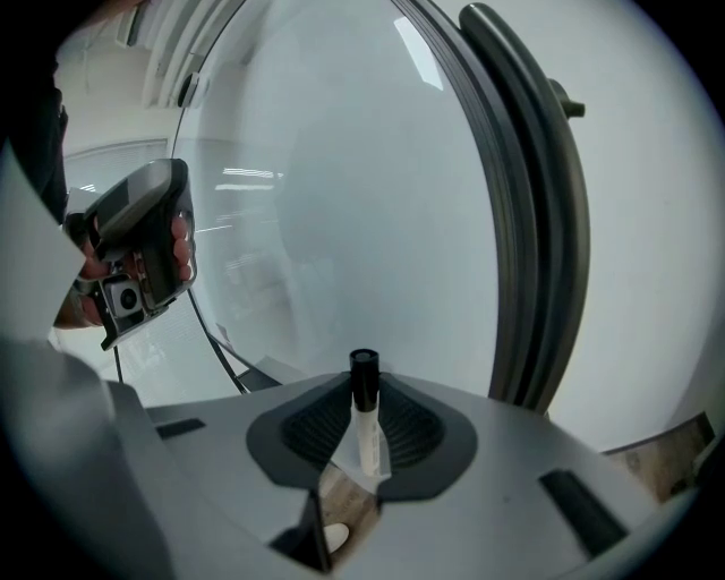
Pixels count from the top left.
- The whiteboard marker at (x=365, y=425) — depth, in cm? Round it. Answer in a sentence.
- In this image, the depth of the whiteboard marker at (x=365, y=425) is roughly 11 centimetres.
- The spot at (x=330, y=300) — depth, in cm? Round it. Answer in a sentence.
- In this image, the depth of the spot at (x=330, y=300) is roughly 15 centimetres.
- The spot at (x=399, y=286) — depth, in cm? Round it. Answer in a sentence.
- In this image, the depth of the spot at (x=399, y=286) is roughly 12 centimetres.
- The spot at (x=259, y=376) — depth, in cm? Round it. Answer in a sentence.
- In this image, the depth of the spot at (x=259, y=376) is roughly 32 centimetres.
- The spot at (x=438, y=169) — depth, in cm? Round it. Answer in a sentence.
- In this image, the depth of the spot at (x=438, y=169) is roughly 8 centimetres.
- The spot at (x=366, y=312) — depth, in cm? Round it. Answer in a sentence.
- In this image, the depth of the spot at (x=366, y=312) is roughly 14 centimetres.
